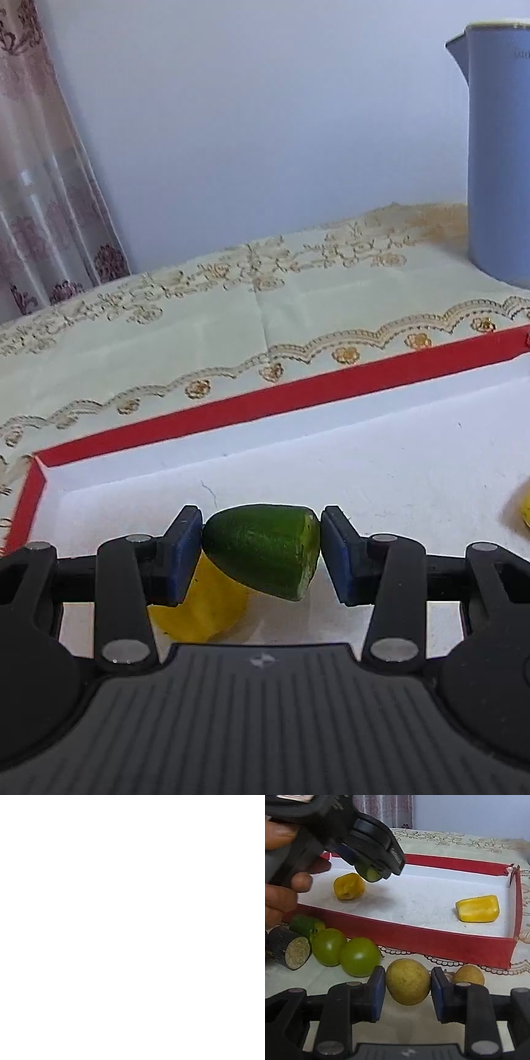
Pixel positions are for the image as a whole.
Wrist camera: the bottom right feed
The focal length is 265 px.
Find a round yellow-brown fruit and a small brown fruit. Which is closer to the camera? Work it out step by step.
Round yellow-brown fruit: at (409, 981), depth ~ 13.2 cm
Small brown fruit: at (469, 974), depth ~ 19.9 cm
Depths: 13.2 < 19.9
Answer: round yellow-brown fruit
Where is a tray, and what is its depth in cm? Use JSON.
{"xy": [444, 945], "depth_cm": 23.6}
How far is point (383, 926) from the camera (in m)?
0.25
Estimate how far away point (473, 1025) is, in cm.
6.8
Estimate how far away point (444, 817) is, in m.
1.35
